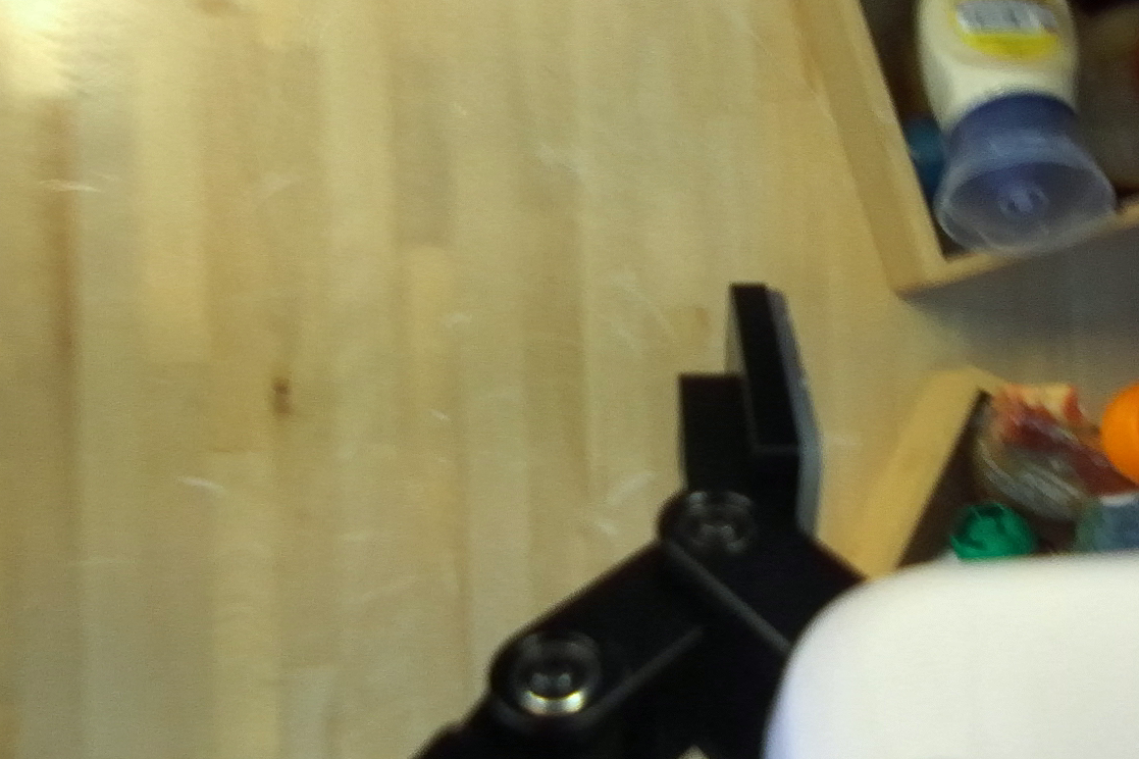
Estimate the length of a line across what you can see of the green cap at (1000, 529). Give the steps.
Physical size ≈ 3.1 cm
Edges: (951, 534), (1029, 527)
Apparent size = √((1029 − 951)² + (534 − 527)²) = 78 px
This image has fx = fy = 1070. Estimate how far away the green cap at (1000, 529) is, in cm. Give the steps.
Distance from the camera = focal length × physical size ÷ apparent size = 1070 × 3.1 ÷ 78 = 42.5 cm
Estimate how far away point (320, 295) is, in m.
0.482
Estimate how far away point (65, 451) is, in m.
0.475
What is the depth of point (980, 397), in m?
0.444
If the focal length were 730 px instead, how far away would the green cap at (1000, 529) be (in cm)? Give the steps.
Distance from the camera = focal length × physical size ÷ apparent size = 730 × 3.1 ÷ 78 = 29.0 cm
